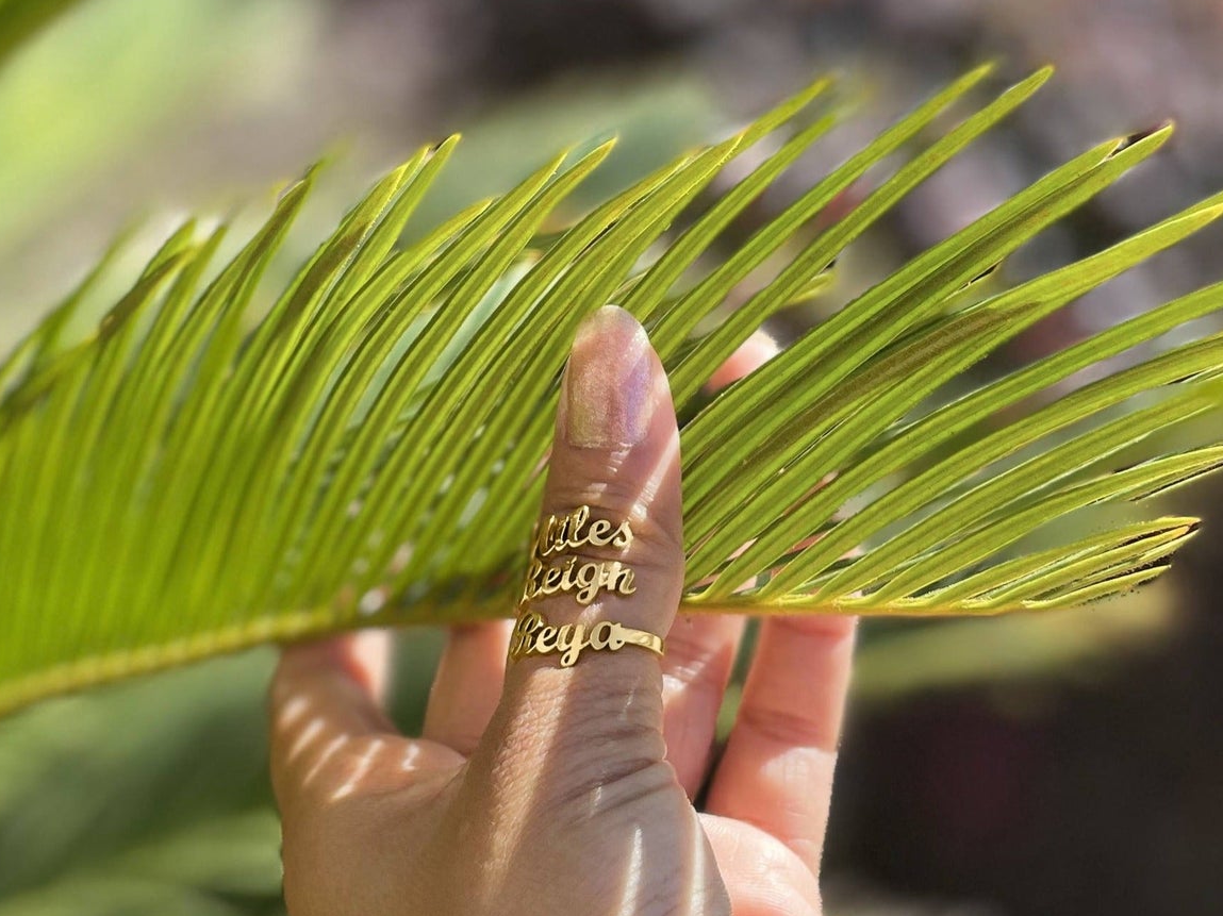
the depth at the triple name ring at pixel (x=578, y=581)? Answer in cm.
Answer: ~28.1 centimeters
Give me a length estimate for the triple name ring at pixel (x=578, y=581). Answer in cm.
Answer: ~2.0 centimeters
